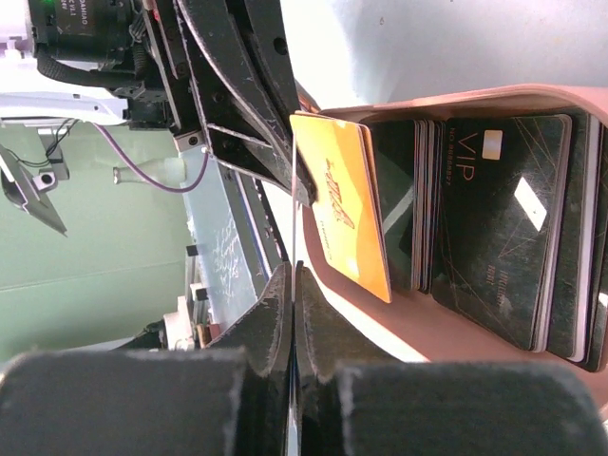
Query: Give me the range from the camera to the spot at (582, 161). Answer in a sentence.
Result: The estimated depth of the spot at (582, 161) from the camera is 13.0 centimeters.
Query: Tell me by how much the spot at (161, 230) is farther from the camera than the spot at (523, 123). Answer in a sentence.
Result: From the viewpoint, the spot at (161, 230) is farther than the spot at (523, 123) by approximately 154.5 centimeters.
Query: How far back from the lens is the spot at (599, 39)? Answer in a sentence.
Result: Relative to the camera, the spot at (599, 39) sits at a depth of 13.0 centimeters.
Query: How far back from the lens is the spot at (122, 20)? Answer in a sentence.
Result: The scene depth at the spot at (122, 20) is 24.5 centimeters.
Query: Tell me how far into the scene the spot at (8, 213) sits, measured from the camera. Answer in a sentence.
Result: The distance from the camera to the spot at (8, 213) is 142.9 centimeters.
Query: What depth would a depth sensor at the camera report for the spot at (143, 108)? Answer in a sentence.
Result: The image puts the spot at (143, 108) at a depth of 53.0 centimeters.
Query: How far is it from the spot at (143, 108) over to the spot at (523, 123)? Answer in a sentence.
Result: Going straight from the spot at (143, 108) to the spot at (523, 123) covers 49.5 centimeters.
